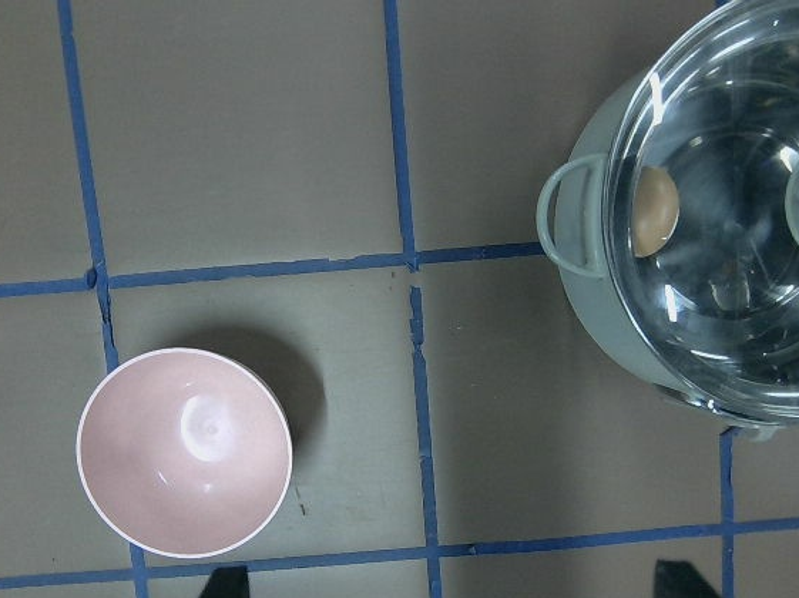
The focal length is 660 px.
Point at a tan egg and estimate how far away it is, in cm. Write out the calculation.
Position in the image: (655, 207)
Edges: (655, 168), (655, 252)
Apparent span = 252 - 168 = 84 px
Actual span ~ 5.5 cm
Distance = focal length * actual span / apparent span = 660 * 5.5 / 84 = 43.2 cm
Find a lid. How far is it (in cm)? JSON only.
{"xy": [735, 292], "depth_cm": 47.5}
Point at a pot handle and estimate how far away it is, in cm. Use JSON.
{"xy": [593, 269], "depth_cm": 38.9}
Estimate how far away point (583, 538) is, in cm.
53.8
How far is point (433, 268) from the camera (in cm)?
50.9
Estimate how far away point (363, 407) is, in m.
0.524
